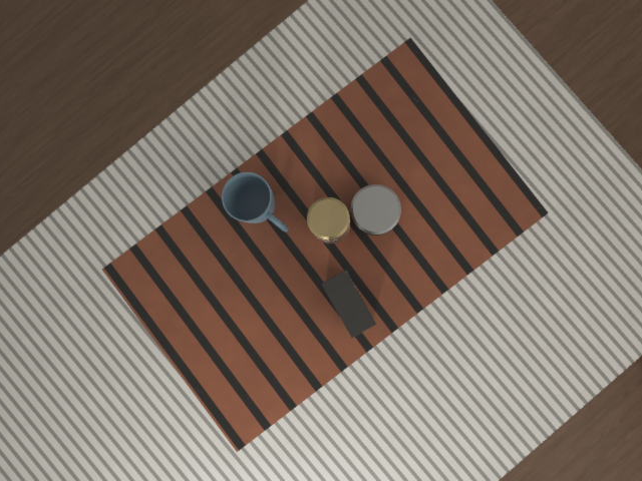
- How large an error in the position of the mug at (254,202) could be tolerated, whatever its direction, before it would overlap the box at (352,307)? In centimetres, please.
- 10.5 centimeters
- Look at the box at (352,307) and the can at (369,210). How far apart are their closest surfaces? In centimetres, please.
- 7.2 centimeters
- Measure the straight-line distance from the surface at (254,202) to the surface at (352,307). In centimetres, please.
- 28.2 centimeters
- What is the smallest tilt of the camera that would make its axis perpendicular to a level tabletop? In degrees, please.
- 4 degrees
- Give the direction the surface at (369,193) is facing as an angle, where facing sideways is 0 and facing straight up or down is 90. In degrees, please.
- 89 degrees
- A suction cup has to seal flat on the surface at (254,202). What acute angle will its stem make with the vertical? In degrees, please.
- 0 degrees
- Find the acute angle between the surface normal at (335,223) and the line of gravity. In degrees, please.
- 0 degrees
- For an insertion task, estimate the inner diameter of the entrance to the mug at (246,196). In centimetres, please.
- 7.4 centimeters
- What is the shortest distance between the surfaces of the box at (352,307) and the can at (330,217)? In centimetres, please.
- 5.1 centimeters
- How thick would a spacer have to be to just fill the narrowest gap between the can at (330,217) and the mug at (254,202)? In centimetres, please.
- 3.6 centimeters
